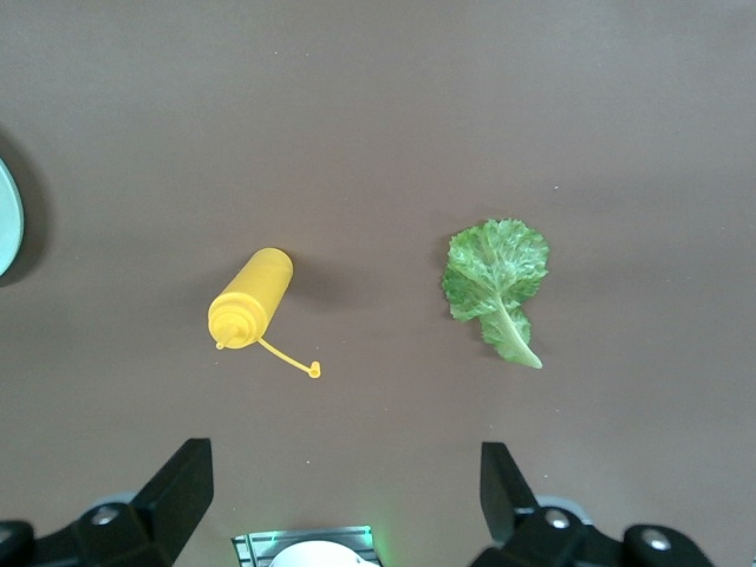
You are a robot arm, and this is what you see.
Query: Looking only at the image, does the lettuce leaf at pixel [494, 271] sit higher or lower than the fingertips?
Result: Higher.
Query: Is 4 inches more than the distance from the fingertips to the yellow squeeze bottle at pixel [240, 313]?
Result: No.
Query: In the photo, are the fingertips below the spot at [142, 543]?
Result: No.
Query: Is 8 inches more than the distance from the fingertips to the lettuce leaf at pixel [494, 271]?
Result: No.
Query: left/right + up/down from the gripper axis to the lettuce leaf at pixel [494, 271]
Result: 5.3 inches right, then 1.5 inches up.
